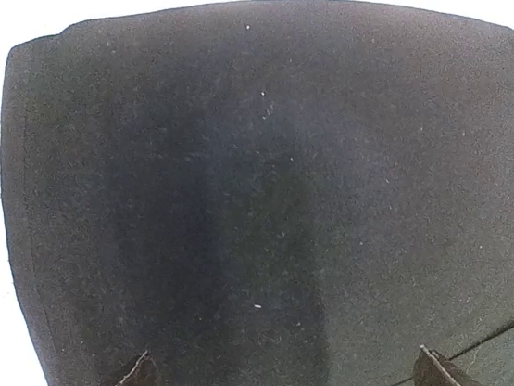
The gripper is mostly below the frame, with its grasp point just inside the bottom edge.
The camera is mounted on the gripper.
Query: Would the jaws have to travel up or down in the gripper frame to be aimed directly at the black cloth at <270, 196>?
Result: Up.
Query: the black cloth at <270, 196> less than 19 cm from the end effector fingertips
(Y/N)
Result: Y.
